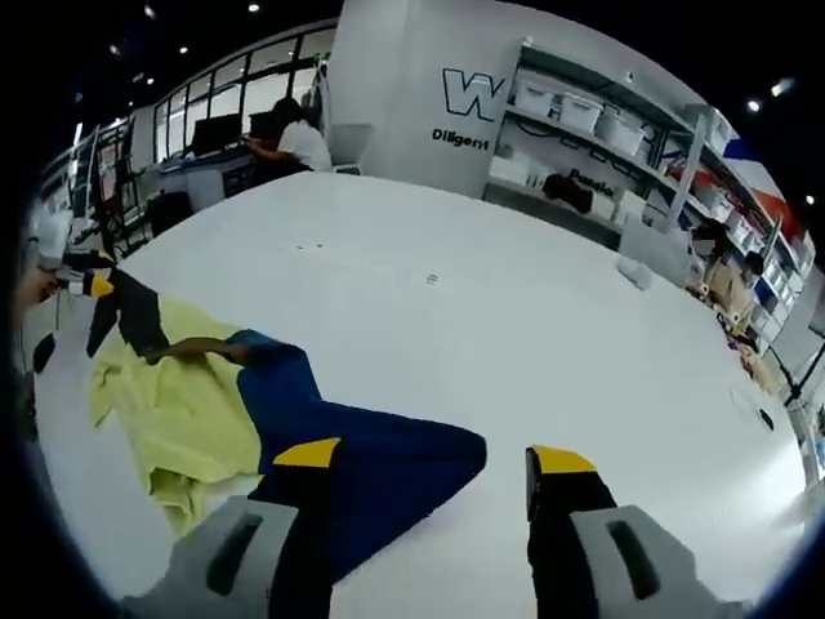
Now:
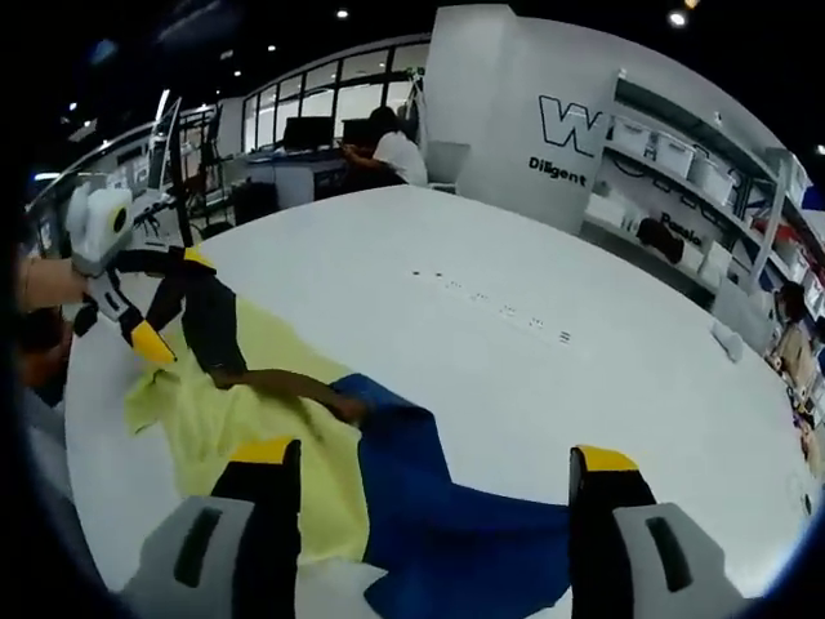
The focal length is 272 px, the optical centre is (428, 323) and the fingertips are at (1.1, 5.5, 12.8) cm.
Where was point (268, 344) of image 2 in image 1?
[183, 322]
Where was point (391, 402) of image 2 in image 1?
[268, 344]
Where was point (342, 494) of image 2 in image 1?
[236, 416]
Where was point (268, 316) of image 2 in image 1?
[185, 304]
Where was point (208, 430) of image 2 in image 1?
[146, 400]
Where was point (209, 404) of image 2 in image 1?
[144, 379]
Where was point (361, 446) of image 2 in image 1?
[241, 376]
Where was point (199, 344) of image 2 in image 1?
[133, 337]
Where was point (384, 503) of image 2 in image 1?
[268, 419]
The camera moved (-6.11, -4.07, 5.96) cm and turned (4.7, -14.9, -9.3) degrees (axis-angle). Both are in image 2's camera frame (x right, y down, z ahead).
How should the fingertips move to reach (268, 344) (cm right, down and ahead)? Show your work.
Match in image 1: (183, 322)
Lens distortion: too large to triangulate
Depth ≈ 24.2 cm
Right of the camera ≈ -16.2 cm
Down from the camera ≈ 2.2 cm
From the fingertips = (right, down, depth) − fingertips = (-16.2, 2.2, 24.2) − (1.1, 5.5, 12.8) = (-17.3, -3.3, 11.4) cm
Is that point where the fingertips would close? no
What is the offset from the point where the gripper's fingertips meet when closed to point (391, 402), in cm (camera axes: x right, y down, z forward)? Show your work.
Match in image 1: (268, 344)
Lens distortion: too large to triangulate
Depth ≈ 19.7 cm
Right of the camera ≈ -2.8 cm
Down from the camera ≈ 6.0 cm
From the fingertips = (right, down, depth) − fingertips = (-2.8, 6.0, 19.7) − (1.1, 5.5, 12.8) = (-3.9, 0.5, 6.9) cm
Is that point where the fingertips would close? no
